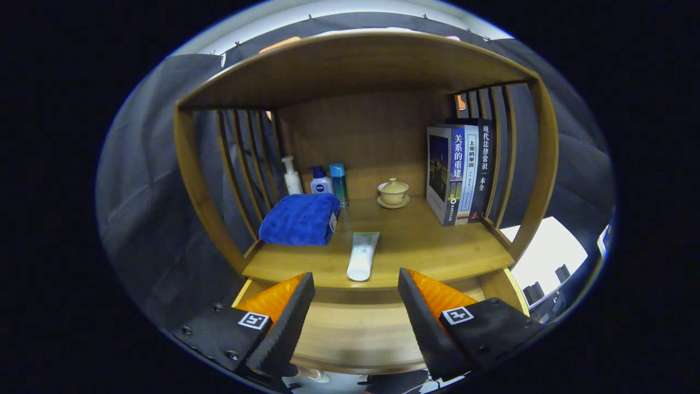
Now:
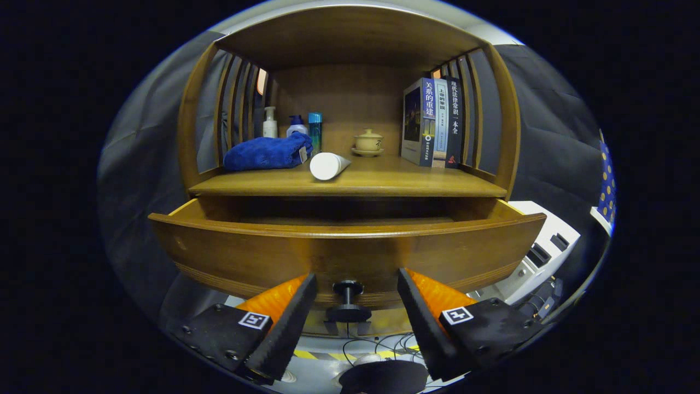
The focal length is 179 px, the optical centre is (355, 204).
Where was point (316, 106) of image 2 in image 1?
[334, 148]
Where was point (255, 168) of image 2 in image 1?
[292, 245]
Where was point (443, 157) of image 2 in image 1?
[466, 215]
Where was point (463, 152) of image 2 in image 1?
[487, 205]
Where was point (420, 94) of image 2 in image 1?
[448, 149]
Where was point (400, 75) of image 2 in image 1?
[420, 105]
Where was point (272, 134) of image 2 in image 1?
[297, 190]
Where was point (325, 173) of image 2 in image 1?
[360, 273]
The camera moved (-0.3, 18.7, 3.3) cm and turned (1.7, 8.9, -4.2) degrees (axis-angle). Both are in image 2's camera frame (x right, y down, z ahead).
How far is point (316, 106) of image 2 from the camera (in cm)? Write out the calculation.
Same point in image 1: (334, 148)
Lens distortion: too large to triangulate
Depth ≈ 50.7 cm
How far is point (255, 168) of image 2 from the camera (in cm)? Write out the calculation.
Same point in image 1: (292, 245)
Lens distortion: too large to triangulate
Depth ≈ 32.6 cm
